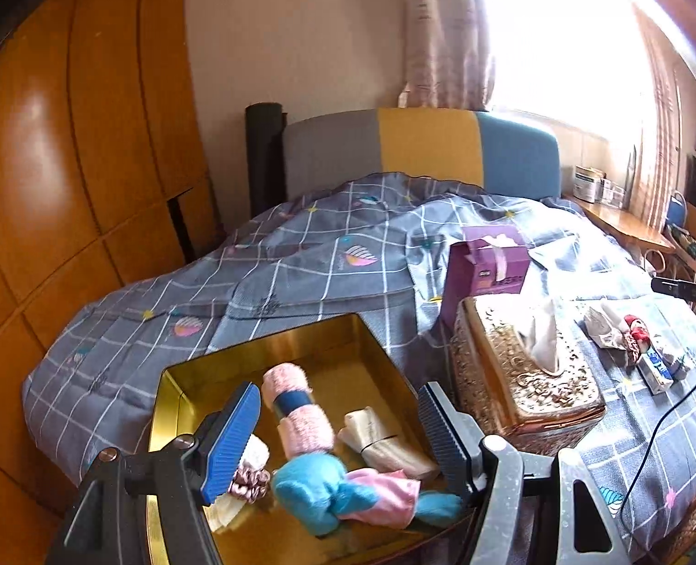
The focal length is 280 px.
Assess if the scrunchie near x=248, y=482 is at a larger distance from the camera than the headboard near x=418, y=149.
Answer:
no
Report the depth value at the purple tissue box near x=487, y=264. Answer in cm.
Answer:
30.9 cm
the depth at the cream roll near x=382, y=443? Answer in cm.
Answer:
22.8 cm
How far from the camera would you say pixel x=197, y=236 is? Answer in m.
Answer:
1.170 m
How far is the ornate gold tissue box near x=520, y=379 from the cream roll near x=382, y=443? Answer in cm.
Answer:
13.5 cm
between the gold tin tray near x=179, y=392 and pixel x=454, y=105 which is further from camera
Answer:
pixel x=454, y=105
